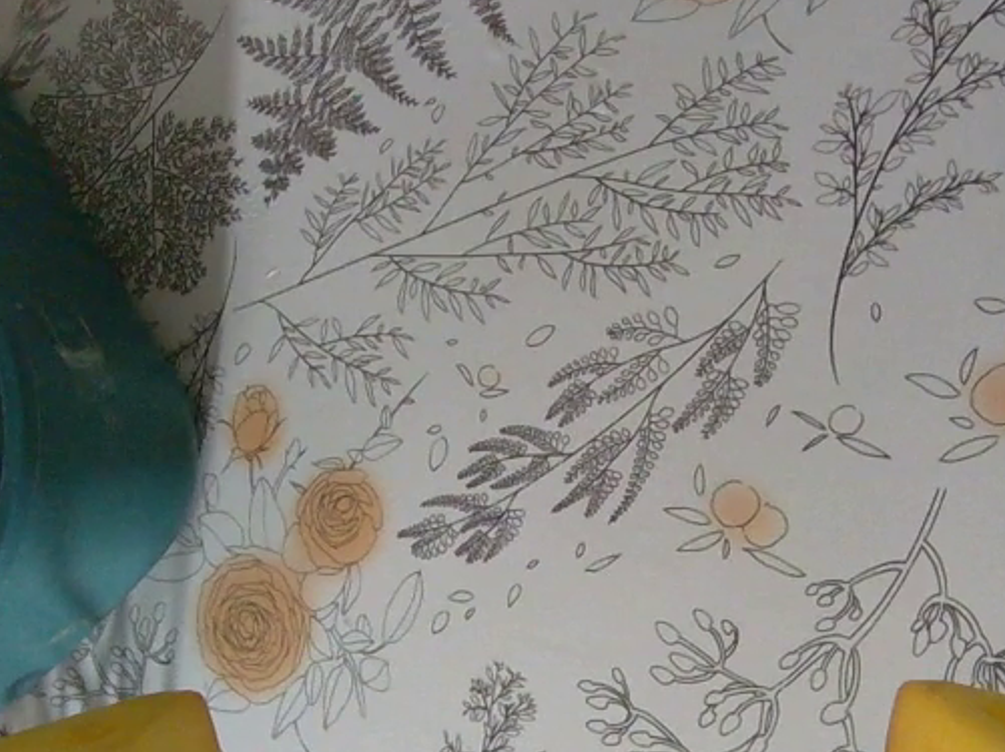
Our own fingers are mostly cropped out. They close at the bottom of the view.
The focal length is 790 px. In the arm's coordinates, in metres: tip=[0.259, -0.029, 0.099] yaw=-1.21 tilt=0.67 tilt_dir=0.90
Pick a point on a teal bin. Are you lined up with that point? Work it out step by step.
Teal bin: at (39, 412)
Spot straight below the gripper: (697, 632)
Offset right in the image ≈ -0.125 m
Offset up in the image ≈ 0.049 m
Image right, in the arm's axes = (cos(yaw), sin(yaw)) = (cos(-1.21), sin(-1.21)) = (0.353, -0.936)
Image up, in the arm's axes = (-sin(yaw), cos(yaw)) = (0.936, 0.353)
Move = offset right × image right + offset up × image up = -0.125 × (0.353, -0.936) + 0.049 × (0.936, 0.353) = (0.002, 0.134) m
Target = tip + move = (0.259, -0.029) + (0.002, 0.134) = (0.261, 0.105) m
Distance to move = √(0.002² + 0.134²) = 0.134 m
Lined up (within 0.02 m)? 0.134 ≥ 0.02, so no
